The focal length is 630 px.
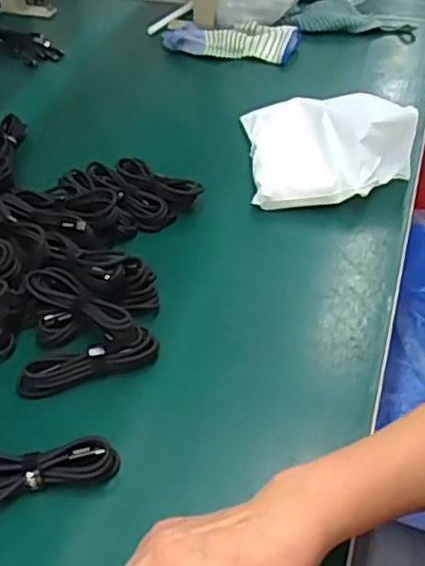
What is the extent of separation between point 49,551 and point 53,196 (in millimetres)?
349

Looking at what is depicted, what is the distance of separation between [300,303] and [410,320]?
105.9 centimetres

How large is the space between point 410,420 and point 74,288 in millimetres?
290

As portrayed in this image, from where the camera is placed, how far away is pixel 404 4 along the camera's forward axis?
1080 mm

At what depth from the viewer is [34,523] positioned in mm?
427

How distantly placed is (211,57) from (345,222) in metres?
0.39

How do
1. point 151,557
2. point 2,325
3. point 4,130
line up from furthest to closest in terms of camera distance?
point 4,130 > point 2,325 > point 151,557

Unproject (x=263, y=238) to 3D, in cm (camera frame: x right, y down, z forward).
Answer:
(5.0, -4.3, 63.2)

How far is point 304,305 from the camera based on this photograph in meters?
0.57

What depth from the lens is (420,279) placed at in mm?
1555

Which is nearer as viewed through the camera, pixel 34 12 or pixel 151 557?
pixel 151 557

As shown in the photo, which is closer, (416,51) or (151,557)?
(151,557)

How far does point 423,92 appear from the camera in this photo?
847mm

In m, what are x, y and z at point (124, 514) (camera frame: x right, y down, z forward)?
(-0.065, 0.171, 0.455)

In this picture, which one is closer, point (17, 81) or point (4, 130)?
point (4, 130)

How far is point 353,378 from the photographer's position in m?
0.53

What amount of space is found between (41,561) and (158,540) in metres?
0.14

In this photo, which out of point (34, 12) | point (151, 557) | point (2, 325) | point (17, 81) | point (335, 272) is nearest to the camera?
point (151, 557)

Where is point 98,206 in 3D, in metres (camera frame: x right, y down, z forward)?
(-0.113, -0.075, 0.619)

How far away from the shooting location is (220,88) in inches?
37.64

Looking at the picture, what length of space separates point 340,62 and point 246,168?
331mm

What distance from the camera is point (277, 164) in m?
0.65

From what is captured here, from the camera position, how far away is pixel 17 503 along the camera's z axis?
43.0 centimetres
